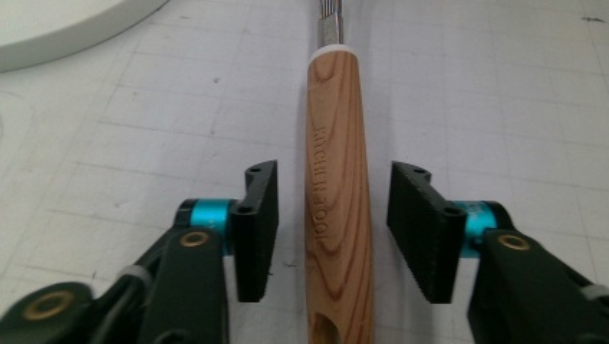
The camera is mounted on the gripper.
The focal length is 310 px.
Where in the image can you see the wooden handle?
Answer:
(338, 178)
